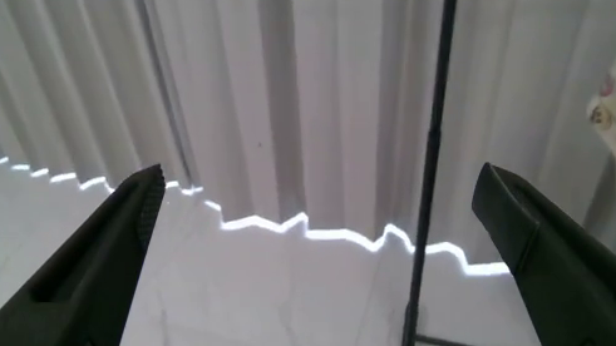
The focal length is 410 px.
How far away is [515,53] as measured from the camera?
3.580 ft

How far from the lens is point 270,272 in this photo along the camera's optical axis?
1.454 meters

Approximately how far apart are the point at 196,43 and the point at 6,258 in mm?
1126

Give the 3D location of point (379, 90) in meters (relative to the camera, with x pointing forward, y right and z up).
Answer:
(1.228, 0.207, 0.241)

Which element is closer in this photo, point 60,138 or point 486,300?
point 486,300

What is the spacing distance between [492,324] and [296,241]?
0.707 m

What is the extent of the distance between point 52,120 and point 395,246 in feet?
5.293

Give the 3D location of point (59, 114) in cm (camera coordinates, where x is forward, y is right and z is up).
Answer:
(179.5, -112.4, 26.4)

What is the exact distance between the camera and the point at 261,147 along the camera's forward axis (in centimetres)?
144.9

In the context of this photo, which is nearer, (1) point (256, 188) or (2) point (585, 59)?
(2) point (585, 59)

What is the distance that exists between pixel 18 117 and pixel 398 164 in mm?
1769

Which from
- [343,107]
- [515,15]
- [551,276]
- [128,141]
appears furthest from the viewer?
[128,141]

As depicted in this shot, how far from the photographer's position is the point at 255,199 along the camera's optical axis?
1606 millimetres

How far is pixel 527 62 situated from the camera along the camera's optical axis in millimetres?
1093

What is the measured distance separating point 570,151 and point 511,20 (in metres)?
0.408

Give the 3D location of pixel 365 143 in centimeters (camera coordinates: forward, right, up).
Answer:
(133.3, 18.2, 9.4)

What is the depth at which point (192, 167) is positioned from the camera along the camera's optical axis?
174.4cm

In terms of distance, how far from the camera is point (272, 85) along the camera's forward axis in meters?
1.326

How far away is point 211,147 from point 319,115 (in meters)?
0.454

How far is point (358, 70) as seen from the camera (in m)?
1.219

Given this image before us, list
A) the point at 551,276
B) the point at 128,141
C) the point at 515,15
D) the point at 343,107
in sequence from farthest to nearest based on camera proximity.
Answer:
the point at 128,141
the point at 343,107
the point at 515,15
the point at 551,276

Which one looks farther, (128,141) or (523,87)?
(128,141)

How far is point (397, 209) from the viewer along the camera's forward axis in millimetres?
1479
